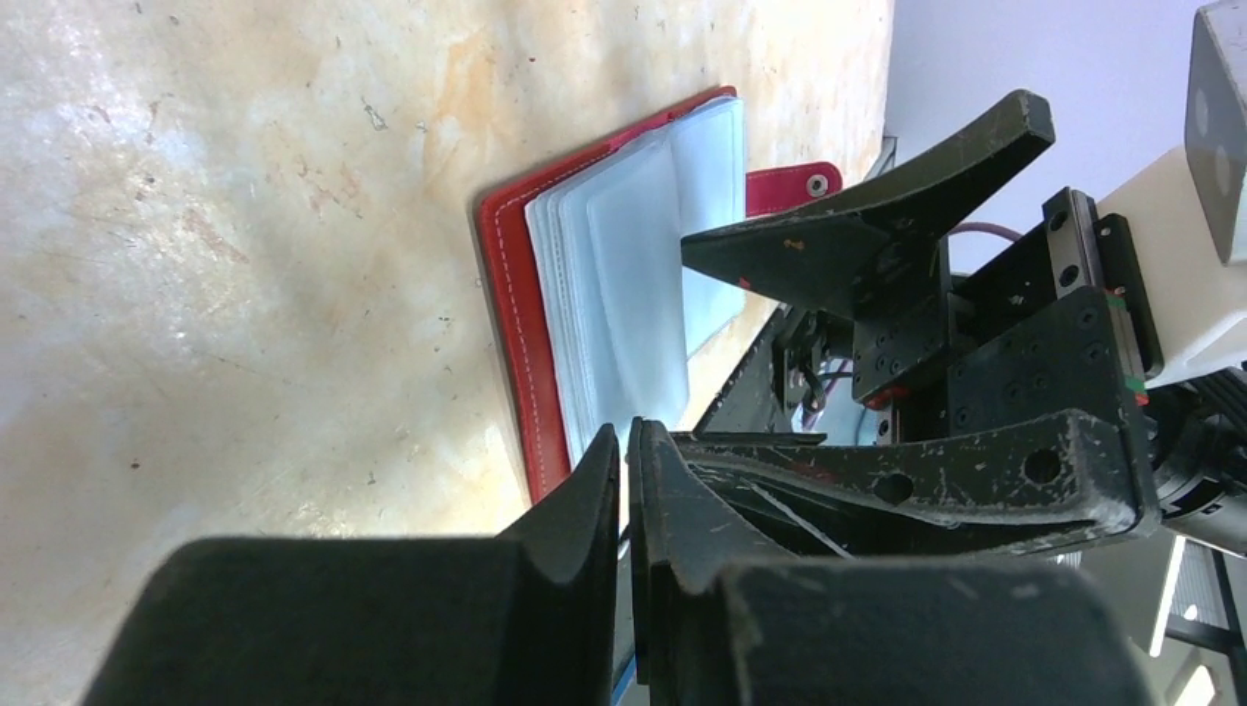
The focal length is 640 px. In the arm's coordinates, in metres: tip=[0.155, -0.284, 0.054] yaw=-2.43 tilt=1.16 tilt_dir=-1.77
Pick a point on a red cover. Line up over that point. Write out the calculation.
Red cover: at (777, 187)
Going straight down, the gripper lands at: (488, 403)
Error right in the picture ≈ 0.179 m
Error up in the picture ≈ 0.054 m
Picture right, in the arm's axes = (cos(yaw), sin(yaw)) = (cos(-2.43), sin(-2.43)) = (-0.757, -0.653)
Picture up, in the arm's axes = (-sin(yaw), cos(yaw)) = (0.653, -0.757)
Move = error right · picture right + error up · picture up = 0.179 · (-0.757, -0.653) + 0.054 · (0.653, -0.757) = (-0.100, -0.158) m
Goal = tip + move = (0.155, -0.284) + (-0.100, -0.158) = (0.055, -0.442) m
Distance to move = √((-0.100)² + (-0.158)²) = 0.187 m
Lined up before moving (within 0.02 m)? 0.187 ≥ 0.02, so no
